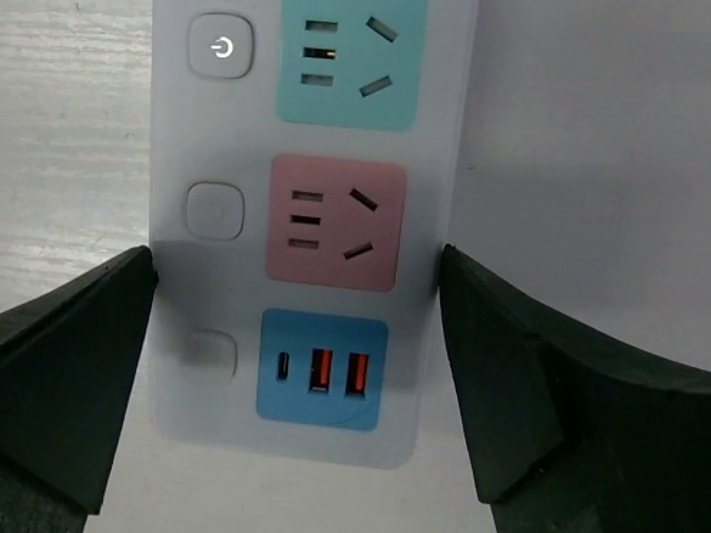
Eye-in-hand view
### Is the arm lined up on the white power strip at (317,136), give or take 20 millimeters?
No

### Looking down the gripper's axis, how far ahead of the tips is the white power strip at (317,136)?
1.2 centimeters forward.

